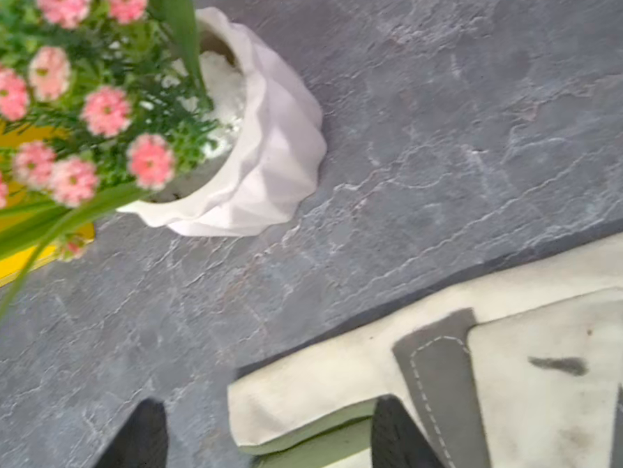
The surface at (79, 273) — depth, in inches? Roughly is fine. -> 11 inches
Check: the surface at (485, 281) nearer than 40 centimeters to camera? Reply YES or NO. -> YES
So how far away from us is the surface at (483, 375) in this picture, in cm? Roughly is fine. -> 21 centimeters
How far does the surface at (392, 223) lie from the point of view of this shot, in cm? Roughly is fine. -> 23 centimeters
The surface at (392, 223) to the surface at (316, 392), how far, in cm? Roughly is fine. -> 8 centimeters
